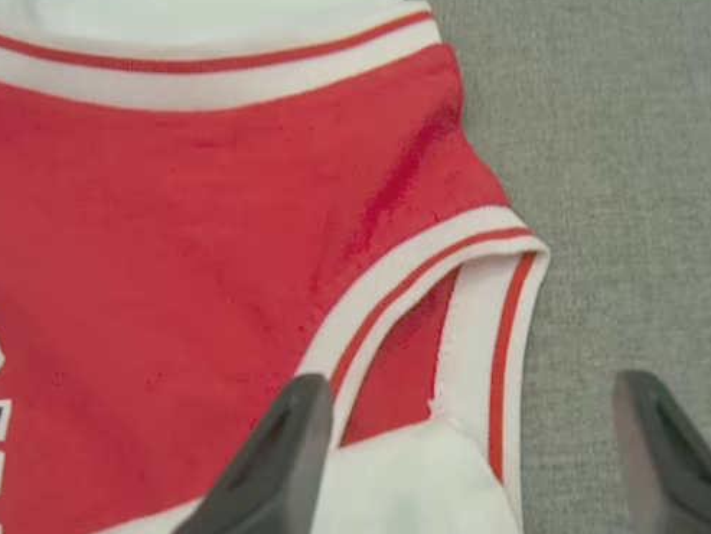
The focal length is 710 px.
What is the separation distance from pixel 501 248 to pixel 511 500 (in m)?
0.065

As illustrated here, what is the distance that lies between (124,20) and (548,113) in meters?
0.137

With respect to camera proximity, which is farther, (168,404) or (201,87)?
(201,87)

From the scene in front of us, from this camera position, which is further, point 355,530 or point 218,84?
point 218,84

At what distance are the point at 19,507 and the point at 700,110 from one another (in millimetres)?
213

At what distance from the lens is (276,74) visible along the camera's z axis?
8.79 inches

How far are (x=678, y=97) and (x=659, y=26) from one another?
3.0 cm

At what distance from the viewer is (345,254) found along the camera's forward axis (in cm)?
19.3

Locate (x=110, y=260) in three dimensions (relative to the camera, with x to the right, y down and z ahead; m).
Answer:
(-0.066, -0.001, 0.202)

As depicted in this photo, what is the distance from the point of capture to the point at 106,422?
0.584 ft

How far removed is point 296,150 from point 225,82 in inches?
1.31

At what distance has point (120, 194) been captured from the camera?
21.3cm

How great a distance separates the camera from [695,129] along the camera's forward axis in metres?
0.205

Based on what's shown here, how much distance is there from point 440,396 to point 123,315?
0.085 m

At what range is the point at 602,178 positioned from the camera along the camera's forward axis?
199 mm

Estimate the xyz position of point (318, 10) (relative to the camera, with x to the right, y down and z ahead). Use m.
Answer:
(-0.011, -0.081, 0.237)

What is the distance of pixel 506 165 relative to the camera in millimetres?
206

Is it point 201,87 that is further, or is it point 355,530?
point 201,87

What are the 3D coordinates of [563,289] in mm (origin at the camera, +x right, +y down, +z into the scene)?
(55, 6, 184)

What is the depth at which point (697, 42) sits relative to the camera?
22.2cm

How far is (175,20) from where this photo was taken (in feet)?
0.788
